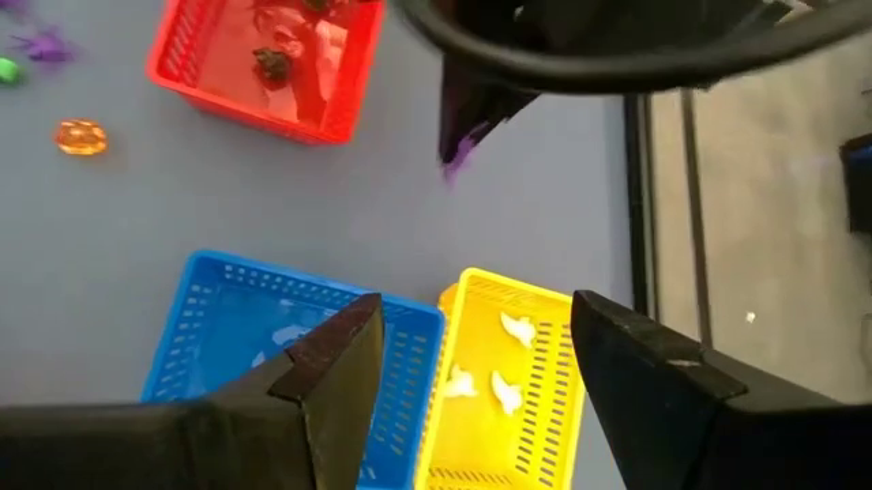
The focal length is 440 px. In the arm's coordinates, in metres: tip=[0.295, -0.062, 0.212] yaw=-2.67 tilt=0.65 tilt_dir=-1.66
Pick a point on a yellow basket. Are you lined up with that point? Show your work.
Yellow basket: at (488, 449)
Where the gripper would land, going straight down: (331, 320)
Offset right in the picture ≈ 0.124 m
Offset up in the picture ≈ -0.099 m
Picture right, in the arm's axes = (cos(yaw), sin(yaw)) = (cos(-2.67), sin(-2.67)) = (-0.891, -0.454)
Picture up, in the arm's axes = (-sin(yaw), cos(yaw)) = (0.454, -0.891)
Move = offset right × picture right + offset up × picture up = 0.124 × (-0.891, -0.454) + (-0.099) × (0.454, -0.891) = (-0.155, 0.032) m
New position = tip + move = (0.295, -0.062) + (-0.155, 0.032) = (0.140, -0.030) m
Length of the move = √((-0.155)² + 0.032²) = 0.158 m
Lined up (within 0.02 m)? 0.158 ≥ 0.02, so no
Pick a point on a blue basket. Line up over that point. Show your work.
Blue basket: at (250, 305)
Where the gripper would land, going straight down: (331, 320)
Offset right in the picture ≈ -0.054 m
Offset up in the picture ≈ 0.009 m
Picture right, in the arm's axes = (cos(yaw), sin(yaw)) = (cos(-2.67), sin(-2.67)) = (-0.891, -0.454)
Picture up, in the arm's axes = (-sin(yaw), cos(yaw)) = (0.454, -0.891)
Move = offset right × picture right + offset up × picture up = -0.054 × (-0.891, -0.454) + 0.009 × (0.454, -0.891) = (0.052, 0.016) m
New position = tip + move = (0.295, -0.062) + (0.052, 0.016) = (0.347, -0.046) m
Length of the move = √(0.052² + 0.016²) = 0.054 m
Lined up before moving (within 0.02 m)? 0.054 ≥ 0.02, so no
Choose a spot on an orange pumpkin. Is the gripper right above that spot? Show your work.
Orange pumpkin: at (79, 136)
Where the gripper would land, going straight down: (331, 320)
Offset right in the picture ≈ -0.152 m
Offset up in the picture ≈ 0.105 m
Picture right, in the arm's axes = (cos(yaw), sin(yaw)) = (cos(-2.67), sin(-2.67)) = (-0.891, -0.454)
Picture up, in the arm's axes = (-sin(yaw), cos(yaw)) = (0.454, -0.891)
Move = offset right × picture right + offset up × picture up = -0.152 × (-0.891, -0.454) + 0.105 × (0.454, -0.891) = (0.183, -0.025) m
New position = tip + move = (0.295, -0.062) + (0.183, -0.025) = (0.478, -0.087) m
Length of the move = √(0.183² + (-0.025)²) = 0.185 m
Lined up (within 0.02 m)? 0.185 ≥ 0.02, so no
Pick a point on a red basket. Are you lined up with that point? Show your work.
Red basket: at (185, 40)
Where the gripper would land, going straight down: (331, 320)
Offset right in the picture ≈ -0.100 m
Offset up in the picture ≈ 0.163 m
Picture right, in the arm's axes = (cos(yaw), sin(yaw)) = (cos(-2.67), sin(-2.67)) = (-0.891, -0.454)
Picture up, in the arm's axes = (-sin(yaw), cos(yaw)) = (0.454, -0.891)
Move = offset right × picture right + offset up × picture up = -0.100 × (-0.891, -0.454) + 0.163 × (0.454, -0.891) = (0.163, -0.100) m
New position = tip + move = (0.295, -0.062) + (0.163, -0.100) = (0.458, -0.162) m
Length of the move = √(0.163² + (-0.100)²) = 0.191 m
Lined up (within 0.02 m)? 0.191 ≥ 0.02, so no
